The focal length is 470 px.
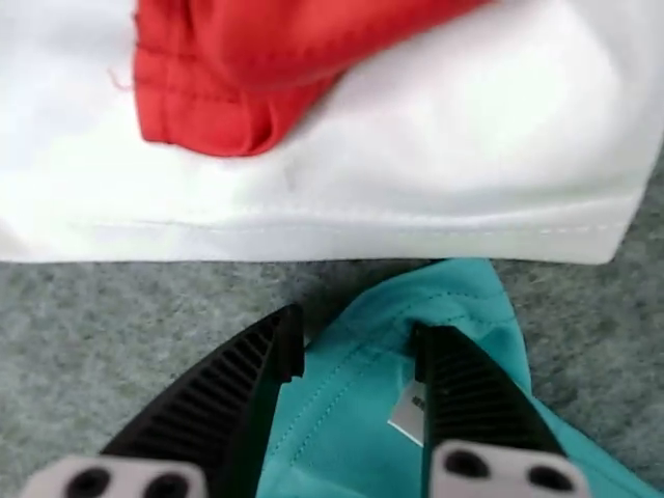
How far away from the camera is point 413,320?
0.114 metres

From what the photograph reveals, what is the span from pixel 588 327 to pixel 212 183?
0.322ft

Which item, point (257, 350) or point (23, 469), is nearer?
point (257, 350)

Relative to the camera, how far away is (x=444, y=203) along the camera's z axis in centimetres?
9.0

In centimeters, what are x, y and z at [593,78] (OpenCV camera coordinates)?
(4.4, -2.6, 7.5)

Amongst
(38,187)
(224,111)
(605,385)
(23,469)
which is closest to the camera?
(224,111)

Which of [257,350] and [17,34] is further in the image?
[257,350]

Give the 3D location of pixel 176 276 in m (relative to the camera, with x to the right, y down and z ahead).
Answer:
(-0.036, 0.008, 0.118)

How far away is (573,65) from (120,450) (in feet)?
0.324

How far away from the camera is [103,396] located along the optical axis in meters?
0.145

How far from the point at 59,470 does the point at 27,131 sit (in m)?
0.064

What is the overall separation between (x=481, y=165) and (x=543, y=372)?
7.4cm

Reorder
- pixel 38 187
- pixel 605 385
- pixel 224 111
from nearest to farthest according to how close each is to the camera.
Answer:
pixel 224 111
pixel 38 187
pixel 605 385

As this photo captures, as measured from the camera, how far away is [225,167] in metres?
0.094

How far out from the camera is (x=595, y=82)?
76 millimetres

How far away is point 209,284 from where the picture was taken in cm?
11.9

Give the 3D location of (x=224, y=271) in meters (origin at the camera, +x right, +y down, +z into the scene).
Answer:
(-0.023, 0.007, 0.116)

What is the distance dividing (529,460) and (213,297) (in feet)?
0.258

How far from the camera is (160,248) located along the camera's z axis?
108mm

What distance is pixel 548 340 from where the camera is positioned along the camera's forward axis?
12.2 cm

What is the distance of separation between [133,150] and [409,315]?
0.071m

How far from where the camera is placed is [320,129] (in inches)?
3.30

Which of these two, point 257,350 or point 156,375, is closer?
point 257,350
